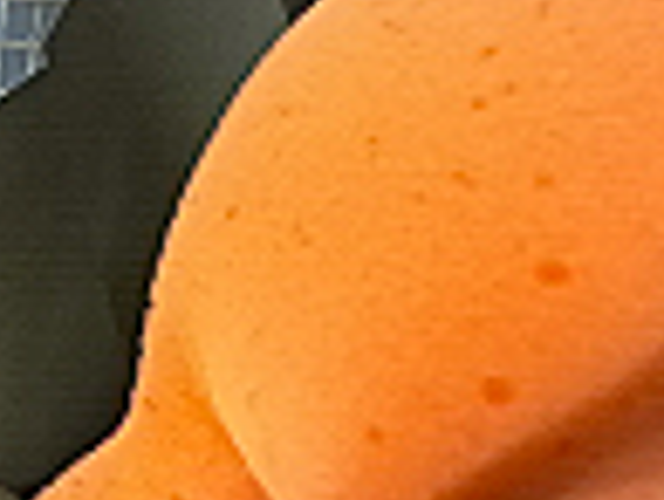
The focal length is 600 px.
Operator: How far is the surface at (85, 414) from me, looking through this camera? Give it in millimeters. Digits only.
Robot: 298
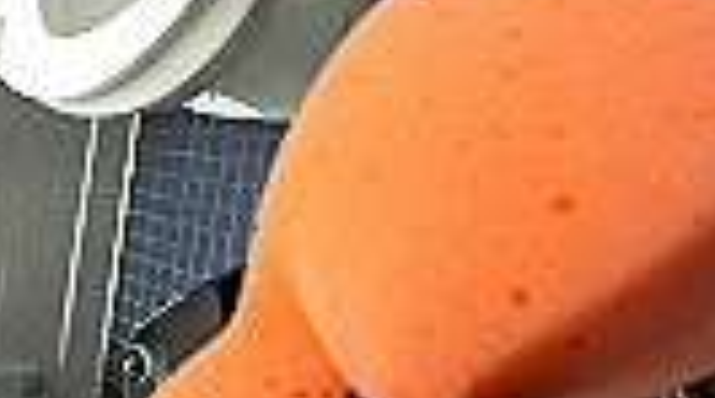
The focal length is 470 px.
Operator: How far is the surface at (29, 244) from me, looking through this camera? Give it in millimeters. Digits only.
Robot: 955
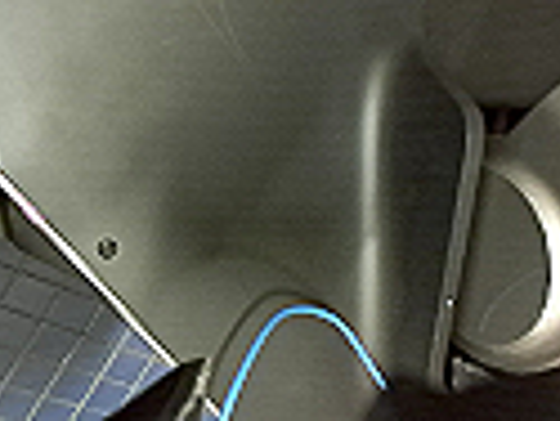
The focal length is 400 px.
Operator: How far is the surface at (351, 123) from me, looking through this camera? Give it in millimeters. Digits only.
Robot: 224
